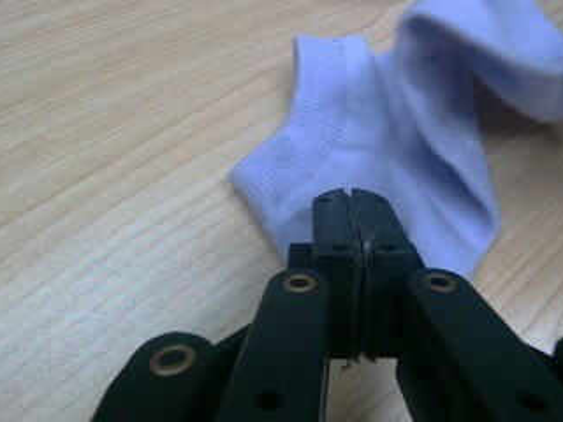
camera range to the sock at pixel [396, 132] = 11.2 cm
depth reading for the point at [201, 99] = 13.8 cm
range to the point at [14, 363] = 10.0 cm
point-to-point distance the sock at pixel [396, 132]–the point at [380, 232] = 4.6 cm
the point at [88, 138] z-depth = 13.1 cm
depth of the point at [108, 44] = 15.1 cm
